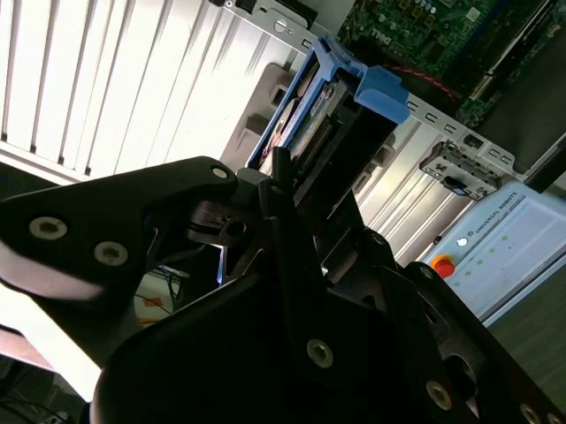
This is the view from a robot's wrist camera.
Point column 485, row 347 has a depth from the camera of 98 millimeters.
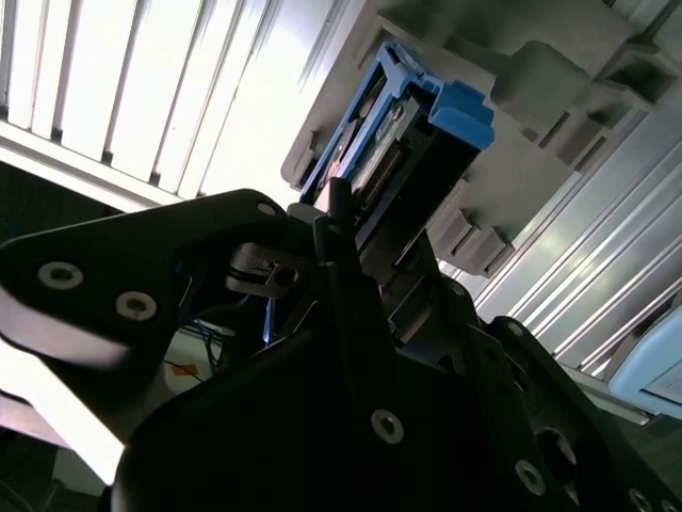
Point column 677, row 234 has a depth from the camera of 374 millimeters.
